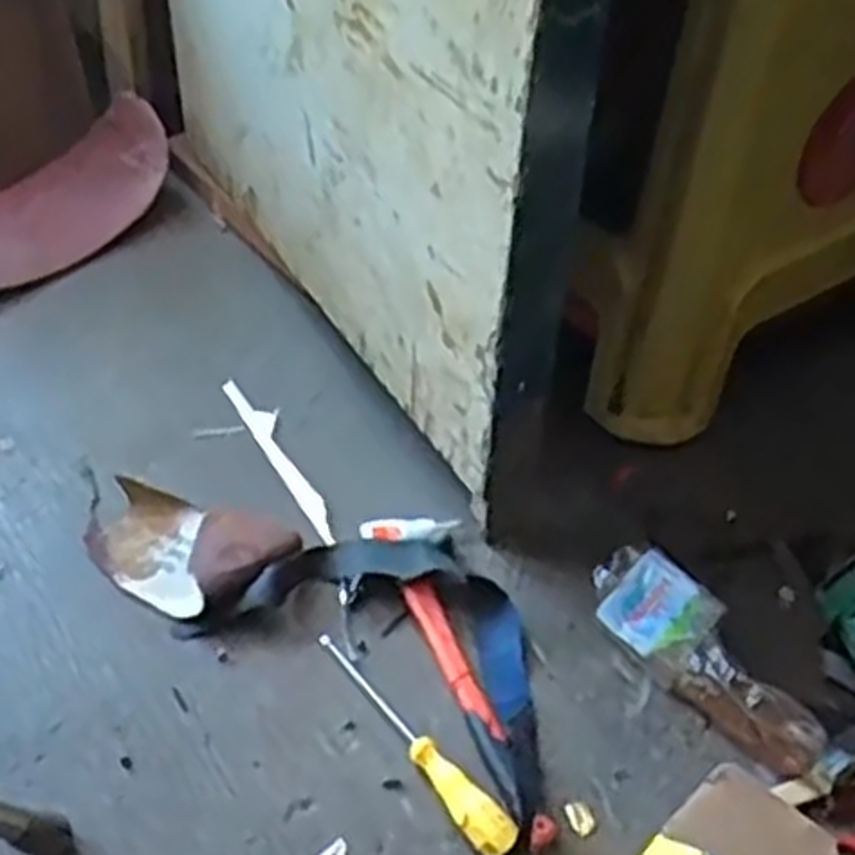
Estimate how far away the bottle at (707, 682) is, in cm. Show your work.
Edges: (609, 559), (837, 781)
True size ~ 23.4 cm
Apparent size = sqrt((837 - 609)**2 + (781 - 559)**2) = 318 px
Focal length ~ 1160 px
Distance from the camera = focal length * true size / apparent size = 1160 * 23.4 / 318 = 85.4 cm
